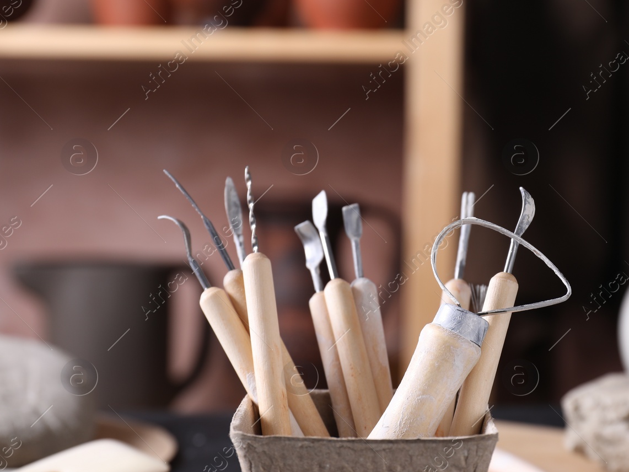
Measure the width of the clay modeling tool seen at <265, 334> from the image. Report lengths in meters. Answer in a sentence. The span of the clay modeling tool seen at <265, 334> from edge to edge is 0.011 m.
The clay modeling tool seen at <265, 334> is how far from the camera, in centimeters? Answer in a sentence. The depth of the clay modeling tool seen at <265, 334> is 45.4 cm.
